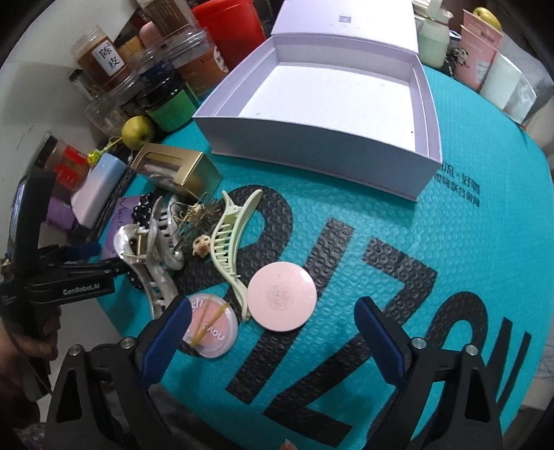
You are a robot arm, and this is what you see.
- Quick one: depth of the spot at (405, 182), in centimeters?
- 15.0 cm
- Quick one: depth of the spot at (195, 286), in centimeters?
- 18.1 cm
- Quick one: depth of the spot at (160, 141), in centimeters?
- 26.9 cm
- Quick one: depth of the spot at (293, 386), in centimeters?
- 13.7 cm
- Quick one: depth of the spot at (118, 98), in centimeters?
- 21.2 cm
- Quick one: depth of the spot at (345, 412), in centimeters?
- 12.0 cm
